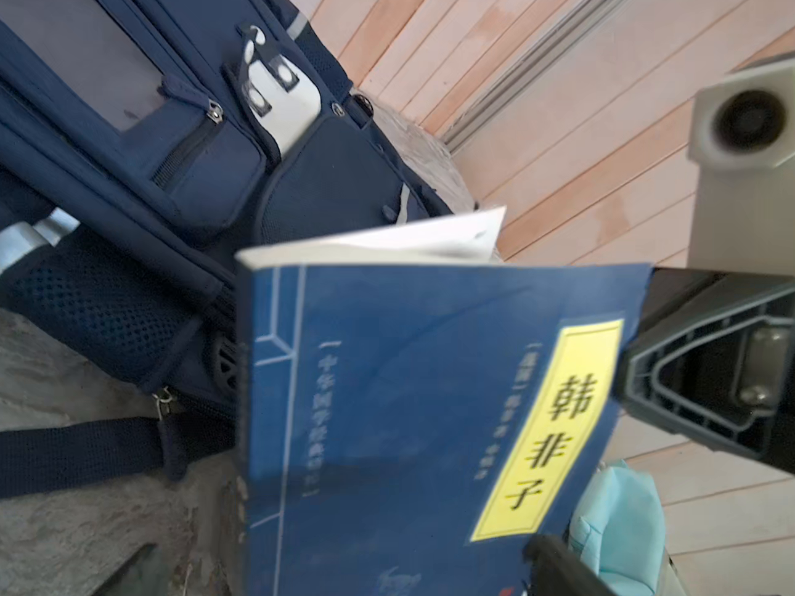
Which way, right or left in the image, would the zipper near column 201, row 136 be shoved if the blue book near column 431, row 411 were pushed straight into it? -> left
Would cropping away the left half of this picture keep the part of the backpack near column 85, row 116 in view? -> no
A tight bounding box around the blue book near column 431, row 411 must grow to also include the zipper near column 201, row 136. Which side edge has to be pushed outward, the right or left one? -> left
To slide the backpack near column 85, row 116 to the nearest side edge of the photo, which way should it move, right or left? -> left
